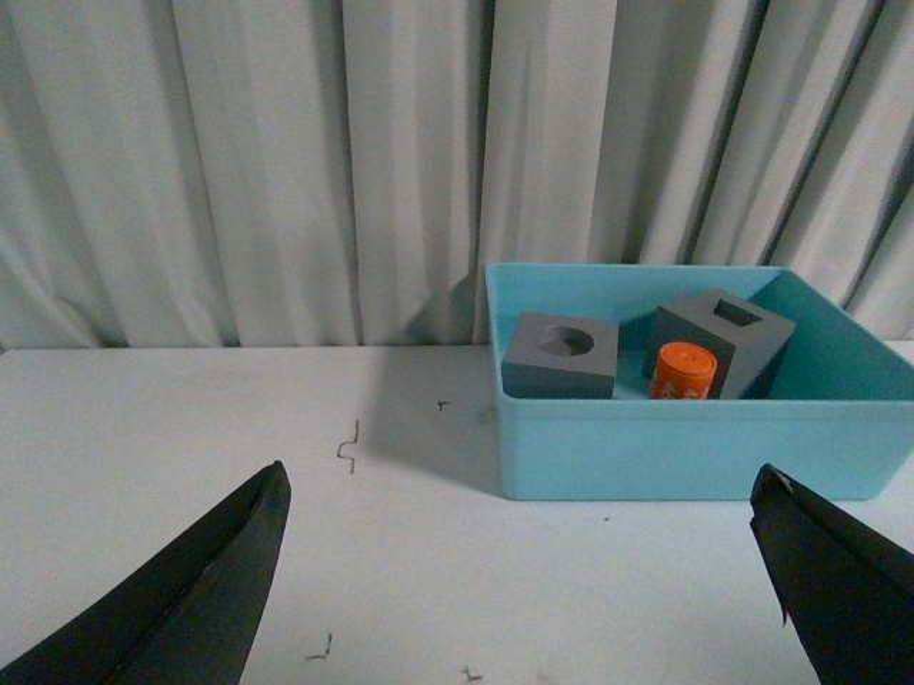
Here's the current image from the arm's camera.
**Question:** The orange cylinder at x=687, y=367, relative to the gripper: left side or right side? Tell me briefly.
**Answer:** Right, judging by the image.

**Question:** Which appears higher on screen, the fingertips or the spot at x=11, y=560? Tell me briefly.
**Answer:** The fingertips are higher in the photo.

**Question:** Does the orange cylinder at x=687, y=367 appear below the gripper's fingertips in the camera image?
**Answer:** No.

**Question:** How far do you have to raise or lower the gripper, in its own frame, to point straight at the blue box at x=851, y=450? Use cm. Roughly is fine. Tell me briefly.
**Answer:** The gripper should go 20 centimeters down.

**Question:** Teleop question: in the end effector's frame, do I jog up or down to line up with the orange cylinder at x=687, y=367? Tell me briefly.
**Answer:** It's down in the gripper's frame.

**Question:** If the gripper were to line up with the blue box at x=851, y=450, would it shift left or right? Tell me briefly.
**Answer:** Right, as far as I can tell.

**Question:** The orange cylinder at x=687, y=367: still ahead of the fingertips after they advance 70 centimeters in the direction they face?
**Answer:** No.

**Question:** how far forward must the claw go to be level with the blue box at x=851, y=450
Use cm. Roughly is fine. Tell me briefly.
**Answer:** 24 centimeters from the fingertips.

